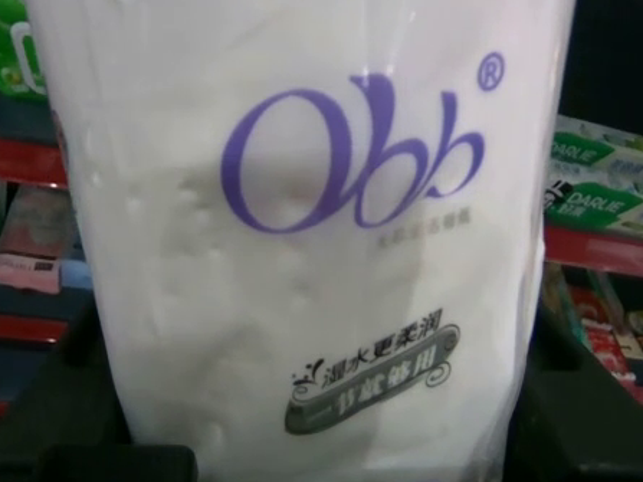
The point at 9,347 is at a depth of 0.98 meters.
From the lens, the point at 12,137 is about 0.39 meters away.
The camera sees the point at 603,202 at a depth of 0.52 meters.
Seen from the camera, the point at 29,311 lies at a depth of 0.70 meters.
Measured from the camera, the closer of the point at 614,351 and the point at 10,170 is the point at 10,170.
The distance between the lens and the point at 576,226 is 0.54 meters.
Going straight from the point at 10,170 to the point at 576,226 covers 0.57 meters.
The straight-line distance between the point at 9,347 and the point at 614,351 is 1.28 meters.
